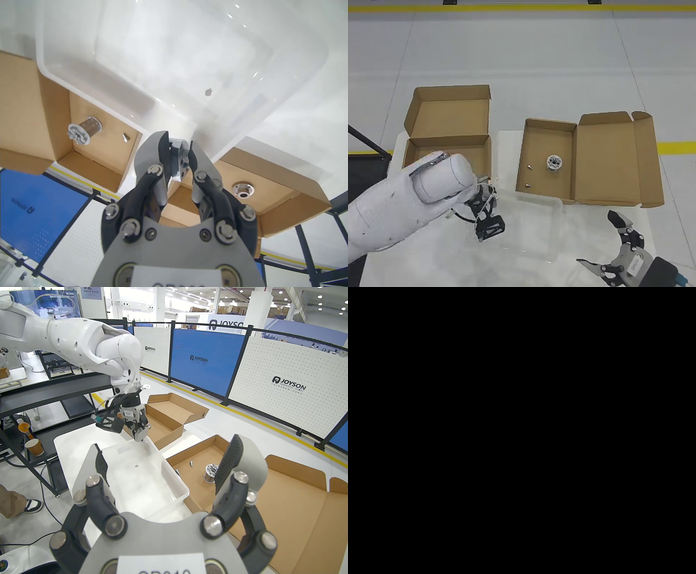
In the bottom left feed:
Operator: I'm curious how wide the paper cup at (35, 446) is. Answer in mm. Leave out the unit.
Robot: 107
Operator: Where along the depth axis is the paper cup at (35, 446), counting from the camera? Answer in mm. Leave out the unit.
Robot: 725
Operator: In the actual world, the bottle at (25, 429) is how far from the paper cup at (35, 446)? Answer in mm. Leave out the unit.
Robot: 127
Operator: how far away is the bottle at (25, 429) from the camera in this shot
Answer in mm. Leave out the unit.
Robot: 729
